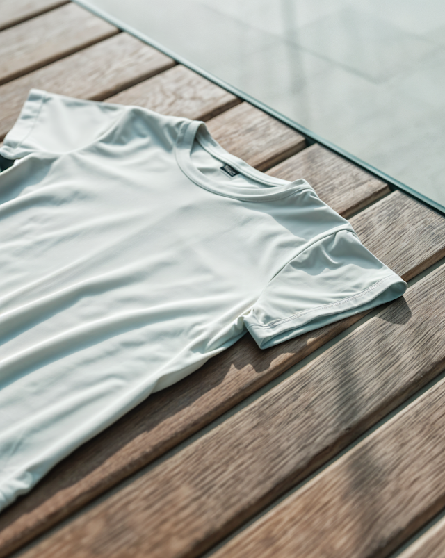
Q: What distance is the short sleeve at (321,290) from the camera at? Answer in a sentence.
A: Relative to the camera, the short sleeve at (321,290) sits at a depth of 31.7 inches.
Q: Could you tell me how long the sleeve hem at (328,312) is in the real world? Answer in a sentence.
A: Lengthwise, the sleeve hem at (328,312) comes in at around 7.0 inches.
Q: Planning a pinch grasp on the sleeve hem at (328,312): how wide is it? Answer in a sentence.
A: Measured across, the sleeve hem at (328,312) comes to 0.8 inches.
